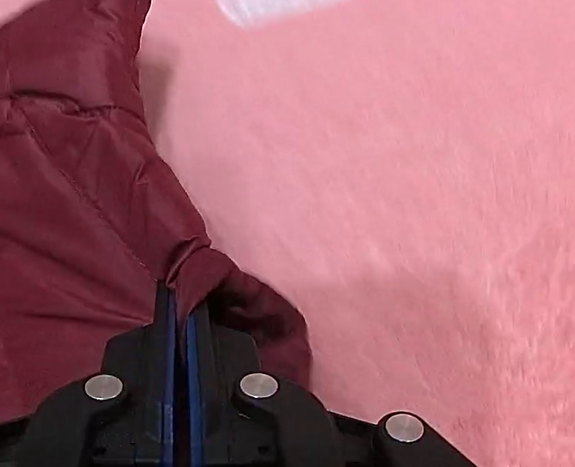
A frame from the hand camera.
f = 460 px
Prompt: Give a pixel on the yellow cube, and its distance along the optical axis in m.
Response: not found

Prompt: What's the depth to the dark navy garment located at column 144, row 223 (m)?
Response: dark navy garment not found

Prompt: Along the viewing direction, how far away is the pink blanket located at column 518, row 202 (m)?
Response: 0.139 metres

